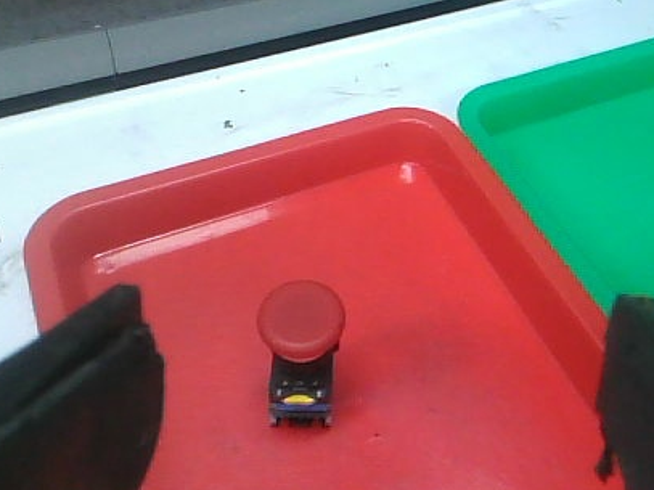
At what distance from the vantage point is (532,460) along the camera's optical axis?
15.21 inches

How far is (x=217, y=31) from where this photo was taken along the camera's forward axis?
56.1cm

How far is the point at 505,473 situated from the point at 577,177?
0.692 ft

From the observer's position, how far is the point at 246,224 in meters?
0.480

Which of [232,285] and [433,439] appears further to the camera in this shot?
[232,285]

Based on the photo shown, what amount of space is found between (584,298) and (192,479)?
0.213 meters

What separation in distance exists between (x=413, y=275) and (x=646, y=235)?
0.150 metres

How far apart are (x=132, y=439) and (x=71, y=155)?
0.448m

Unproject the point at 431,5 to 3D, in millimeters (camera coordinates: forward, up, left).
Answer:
(620, 194, -84)

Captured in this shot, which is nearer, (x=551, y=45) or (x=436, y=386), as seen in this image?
(x=436, y=386)

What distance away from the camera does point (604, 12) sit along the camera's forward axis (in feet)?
2.059

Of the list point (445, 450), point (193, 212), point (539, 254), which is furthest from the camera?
point (193, 212)

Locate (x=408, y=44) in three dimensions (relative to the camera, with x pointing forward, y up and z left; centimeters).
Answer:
(59.8, 15.6, -6.3)

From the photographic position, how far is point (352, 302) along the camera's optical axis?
0.444 m

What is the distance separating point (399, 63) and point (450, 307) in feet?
0.731

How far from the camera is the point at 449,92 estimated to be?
56.1cm

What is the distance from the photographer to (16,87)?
1.767ft

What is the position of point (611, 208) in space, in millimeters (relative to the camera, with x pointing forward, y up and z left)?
(489, 23, -180)

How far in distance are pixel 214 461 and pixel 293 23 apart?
0.330 metres

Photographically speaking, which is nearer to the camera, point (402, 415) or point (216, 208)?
point (402, 415)

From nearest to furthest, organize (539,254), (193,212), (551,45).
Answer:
(539,254), (193,212), (551,45)

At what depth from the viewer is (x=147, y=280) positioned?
45.5 cm

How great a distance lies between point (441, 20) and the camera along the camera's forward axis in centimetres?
61.9
